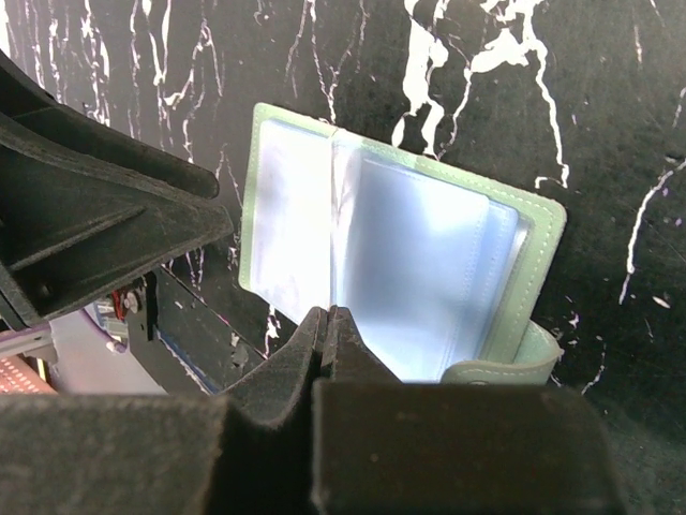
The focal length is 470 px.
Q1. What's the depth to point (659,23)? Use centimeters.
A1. about 12 cm

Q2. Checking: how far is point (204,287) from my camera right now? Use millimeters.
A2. about 325 mm

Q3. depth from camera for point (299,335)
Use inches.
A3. about 5 in

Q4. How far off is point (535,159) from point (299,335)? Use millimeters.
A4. about 94 mm

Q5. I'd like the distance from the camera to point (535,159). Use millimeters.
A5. about 147 mm

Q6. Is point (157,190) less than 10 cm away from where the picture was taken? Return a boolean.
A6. false

